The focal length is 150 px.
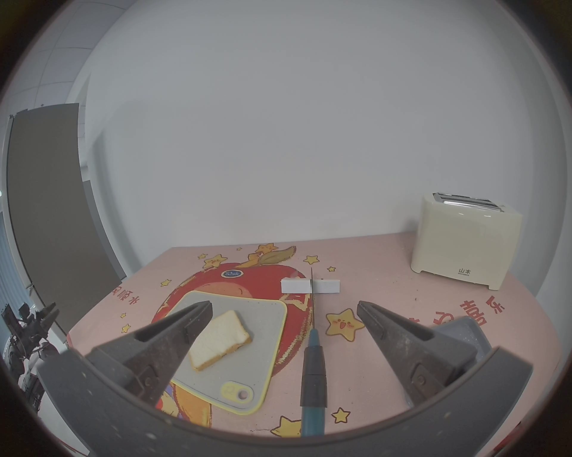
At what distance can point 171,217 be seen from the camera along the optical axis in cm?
48.2

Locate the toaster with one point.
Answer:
[466,238]

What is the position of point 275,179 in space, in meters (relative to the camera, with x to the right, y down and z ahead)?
(-0.030, -0.125, 0.397)

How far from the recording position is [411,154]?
0.322 metres

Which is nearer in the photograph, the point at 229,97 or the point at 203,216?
the point at 229,97

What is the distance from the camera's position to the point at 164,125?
1.125 feet

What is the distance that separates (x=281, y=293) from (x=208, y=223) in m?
0.355

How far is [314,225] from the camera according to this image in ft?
1.422

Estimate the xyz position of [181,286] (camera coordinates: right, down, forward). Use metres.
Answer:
(-0.215, 0.123, 0.269)

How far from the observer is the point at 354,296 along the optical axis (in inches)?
8.72

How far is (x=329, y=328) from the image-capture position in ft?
0.595

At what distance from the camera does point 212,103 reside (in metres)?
0.319

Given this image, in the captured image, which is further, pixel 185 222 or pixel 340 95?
pixel 185 222

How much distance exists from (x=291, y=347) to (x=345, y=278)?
15.2cm

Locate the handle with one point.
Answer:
(313,372)

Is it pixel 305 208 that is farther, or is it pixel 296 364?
pixel 305 208

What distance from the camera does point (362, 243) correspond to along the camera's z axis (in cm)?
35.6

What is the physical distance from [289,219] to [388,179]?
0.294m
